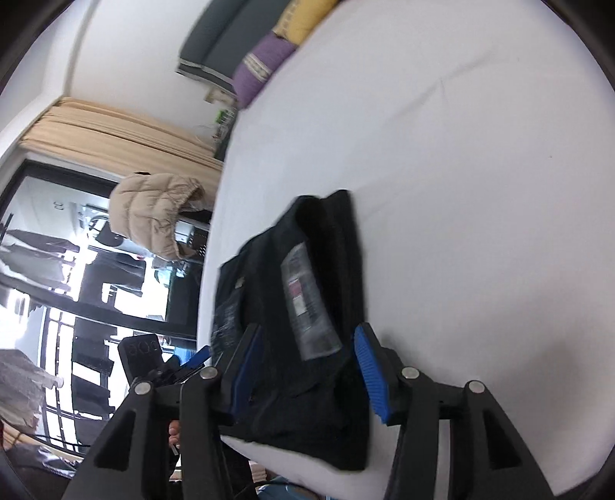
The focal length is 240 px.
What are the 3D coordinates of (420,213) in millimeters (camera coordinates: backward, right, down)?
(-160, 82, -38)

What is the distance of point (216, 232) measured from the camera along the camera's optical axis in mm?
640

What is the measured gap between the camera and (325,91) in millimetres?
344

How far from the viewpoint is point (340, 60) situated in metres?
0.338

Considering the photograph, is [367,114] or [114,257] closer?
[367,114]

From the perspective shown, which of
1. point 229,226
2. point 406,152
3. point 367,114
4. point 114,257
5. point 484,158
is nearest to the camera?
point 484,158

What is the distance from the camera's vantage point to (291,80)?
546mm

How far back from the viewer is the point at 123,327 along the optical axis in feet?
3.472

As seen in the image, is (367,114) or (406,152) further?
(367,114)

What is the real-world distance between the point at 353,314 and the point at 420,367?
0.209 feet

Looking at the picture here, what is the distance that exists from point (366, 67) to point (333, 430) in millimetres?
443

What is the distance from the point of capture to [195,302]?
160.1 centimetres

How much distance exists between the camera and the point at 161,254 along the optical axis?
1291mm

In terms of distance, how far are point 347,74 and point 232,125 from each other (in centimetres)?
176.5

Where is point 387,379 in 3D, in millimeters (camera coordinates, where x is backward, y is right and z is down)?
(-76, 28, 41)

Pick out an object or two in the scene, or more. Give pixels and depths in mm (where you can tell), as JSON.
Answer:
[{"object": "pants", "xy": [307, 300]}, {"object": "beige puffer jacket", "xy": [153, 212], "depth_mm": 1172}]

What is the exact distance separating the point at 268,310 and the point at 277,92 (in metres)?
0.721

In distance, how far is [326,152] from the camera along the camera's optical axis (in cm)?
28.7
